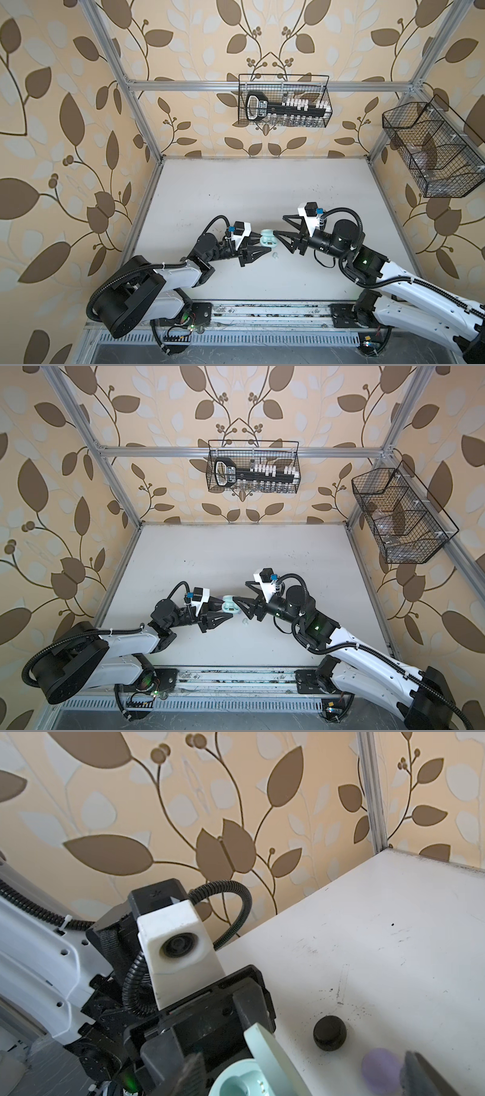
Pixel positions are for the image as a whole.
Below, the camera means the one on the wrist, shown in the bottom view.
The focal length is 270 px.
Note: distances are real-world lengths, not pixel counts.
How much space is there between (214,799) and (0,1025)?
0.636 m

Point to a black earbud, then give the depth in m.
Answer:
[329, 1033], 0.360 m

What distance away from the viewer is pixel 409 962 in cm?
40.6

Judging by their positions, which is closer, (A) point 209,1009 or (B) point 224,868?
(A) point 209,1009

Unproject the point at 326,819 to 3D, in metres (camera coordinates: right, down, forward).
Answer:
(0.252, -0.261, 0.752)

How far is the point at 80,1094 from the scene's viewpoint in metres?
0.518

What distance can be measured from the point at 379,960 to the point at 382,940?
0.053 m

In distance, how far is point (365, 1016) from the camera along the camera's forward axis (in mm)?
373

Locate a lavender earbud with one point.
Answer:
(382,1071)

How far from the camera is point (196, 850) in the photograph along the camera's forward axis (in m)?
0.688

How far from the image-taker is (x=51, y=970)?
0.316 meters

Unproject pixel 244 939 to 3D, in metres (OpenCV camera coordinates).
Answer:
(0.013, 0.061, 0.691)

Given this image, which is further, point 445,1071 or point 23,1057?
point 23,1057

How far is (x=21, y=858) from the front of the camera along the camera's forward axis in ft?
2.012

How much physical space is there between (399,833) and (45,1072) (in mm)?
990

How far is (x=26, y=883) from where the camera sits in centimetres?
32.6

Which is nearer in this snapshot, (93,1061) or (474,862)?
(93,1061)

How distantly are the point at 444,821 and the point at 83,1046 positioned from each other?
2.614ft

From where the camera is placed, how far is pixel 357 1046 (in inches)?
13.57
